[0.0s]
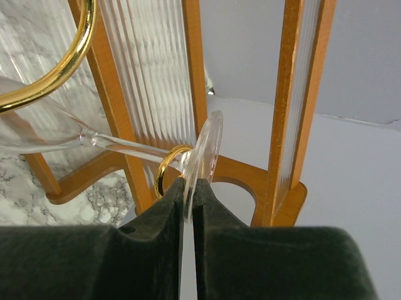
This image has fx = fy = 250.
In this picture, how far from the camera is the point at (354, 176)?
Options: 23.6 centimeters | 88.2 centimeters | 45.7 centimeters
45.7 centimeters
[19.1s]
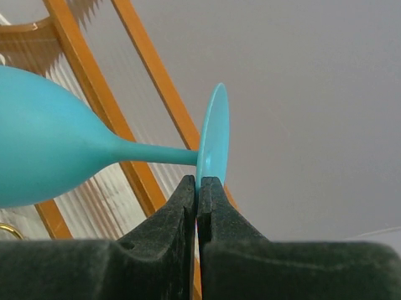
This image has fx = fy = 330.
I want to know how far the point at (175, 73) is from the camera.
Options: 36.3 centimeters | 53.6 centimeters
53.6 centimeters
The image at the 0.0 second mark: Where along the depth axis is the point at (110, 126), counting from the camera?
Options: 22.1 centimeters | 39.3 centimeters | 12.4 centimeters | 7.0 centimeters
22.1 centimeters
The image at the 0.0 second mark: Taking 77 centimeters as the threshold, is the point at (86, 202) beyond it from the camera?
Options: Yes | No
No
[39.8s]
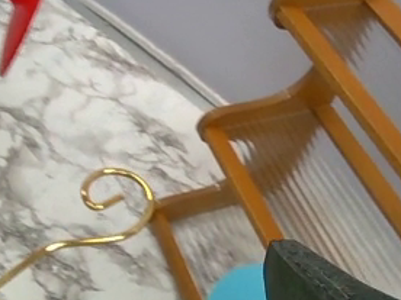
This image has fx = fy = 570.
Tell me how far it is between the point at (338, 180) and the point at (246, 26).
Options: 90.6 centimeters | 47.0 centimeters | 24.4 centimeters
24.4 centimeters
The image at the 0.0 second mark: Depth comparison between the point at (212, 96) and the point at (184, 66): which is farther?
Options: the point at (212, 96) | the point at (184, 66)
the point at (212, 96)
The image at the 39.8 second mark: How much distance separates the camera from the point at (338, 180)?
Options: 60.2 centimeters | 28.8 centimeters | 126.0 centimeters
60.2 centimeters
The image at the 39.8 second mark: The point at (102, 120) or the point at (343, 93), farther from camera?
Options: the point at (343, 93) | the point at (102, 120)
the point at (102, 120)
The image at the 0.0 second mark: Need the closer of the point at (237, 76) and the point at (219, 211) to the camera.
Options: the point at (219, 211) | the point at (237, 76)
the point at (219, 211)
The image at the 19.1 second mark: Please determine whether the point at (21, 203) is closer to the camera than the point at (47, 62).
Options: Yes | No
Yes
